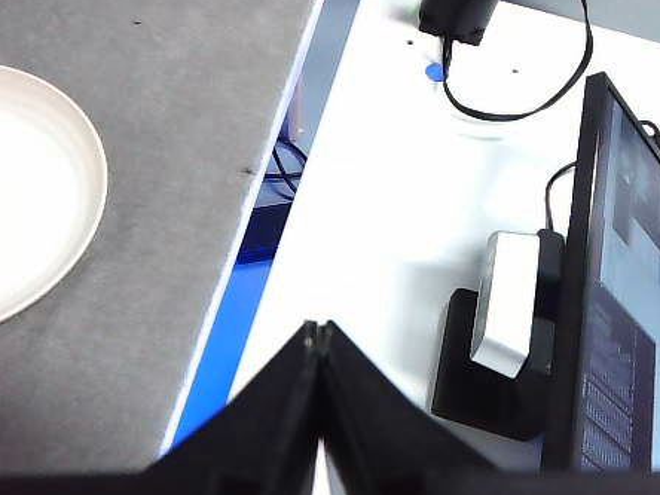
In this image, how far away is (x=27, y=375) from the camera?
1.313ft

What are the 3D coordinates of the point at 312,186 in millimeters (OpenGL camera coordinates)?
(-13, 45, -495)

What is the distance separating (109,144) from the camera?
47.6 centimetres

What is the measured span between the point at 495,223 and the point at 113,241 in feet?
0.901

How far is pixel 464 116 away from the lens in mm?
545

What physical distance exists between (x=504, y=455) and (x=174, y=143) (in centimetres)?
30.7

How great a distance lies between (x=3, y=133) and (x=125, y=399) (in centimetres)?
20.5

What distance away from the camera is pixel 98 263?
0.437 meters

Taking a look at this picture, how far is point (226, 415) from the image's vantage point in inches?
3.67

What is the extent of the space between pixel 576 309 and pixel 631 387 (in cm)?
6.6

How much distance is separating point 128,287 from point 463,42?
13.58 inches

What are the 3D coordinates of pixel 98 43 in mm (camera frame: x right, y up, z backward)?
(-178, 157, -511)

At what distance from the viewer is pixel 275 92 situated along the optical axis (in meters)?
0.522

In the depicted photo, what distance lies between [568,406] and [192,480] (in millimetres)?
298

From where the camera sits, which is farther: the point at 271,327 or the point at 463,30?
the point at 463,30

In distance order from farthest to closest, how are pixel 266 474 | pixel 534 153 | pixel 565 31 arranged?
1. pixel 565 31
2. pixel 534 153
3. pixel 266 474

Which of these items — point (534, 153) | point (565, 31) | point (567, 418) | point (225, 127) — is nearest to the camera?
point (567, 418)

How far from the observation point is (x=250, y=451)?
0.084m

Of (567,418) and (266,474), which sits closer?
(266,474)

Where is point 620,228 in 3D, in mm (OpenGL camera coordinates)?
(165, 11, -387)

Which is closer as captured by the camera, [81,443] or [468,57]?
[81,443]

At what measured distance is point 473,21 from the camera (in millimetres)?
547

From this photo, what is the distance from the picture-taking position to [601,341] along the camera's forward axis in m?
0.350
